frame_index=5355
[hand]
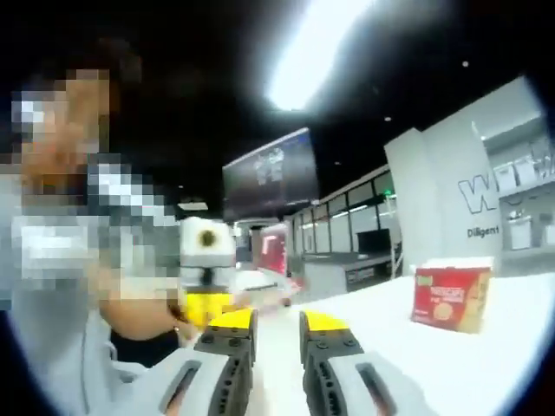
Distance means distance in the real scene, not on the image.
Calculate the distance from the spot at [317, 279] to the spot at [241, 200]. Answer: 210cm.
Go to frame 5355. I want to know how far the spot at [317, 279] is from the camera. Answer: 266cm.
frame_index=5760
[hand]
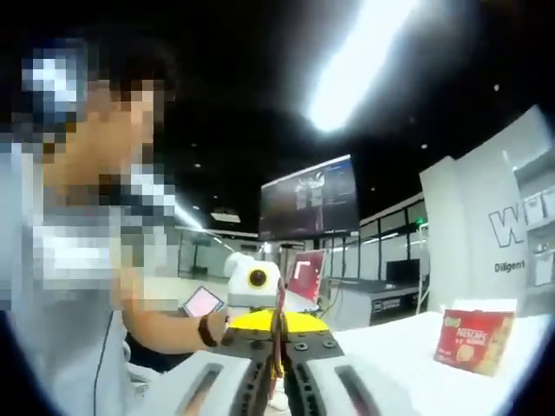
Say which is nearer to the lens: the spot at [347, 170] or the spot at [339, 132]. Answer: The spot at [347, 170].
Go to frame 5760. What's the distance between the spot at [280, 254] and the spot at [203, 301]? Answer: 539cm.
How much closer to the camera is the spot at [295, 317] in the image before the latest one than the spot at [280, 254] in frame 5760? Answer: 563cm.
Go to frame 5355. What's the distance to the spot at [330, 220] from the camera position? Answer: 507cm.
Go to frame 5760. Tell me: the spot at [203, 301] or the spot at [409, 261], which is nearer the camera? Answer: The spot at [203, 301].
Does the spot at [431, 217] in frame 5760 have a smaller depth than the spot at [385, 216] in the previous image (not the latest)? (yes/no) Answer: Yes.
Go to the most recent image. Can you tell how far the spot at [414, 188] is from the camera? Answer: 274cm.
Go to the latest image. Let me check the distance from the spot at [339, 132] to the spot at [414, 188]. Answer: 203cm.
